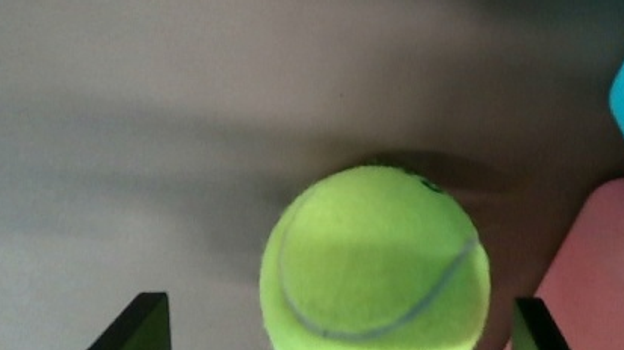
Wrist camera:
1. how far r the fingers from the ball at 373,284
Tell me briefly.
From the fingertips, the distance to the ball at 373,284 comes to 2.3 centimeters.
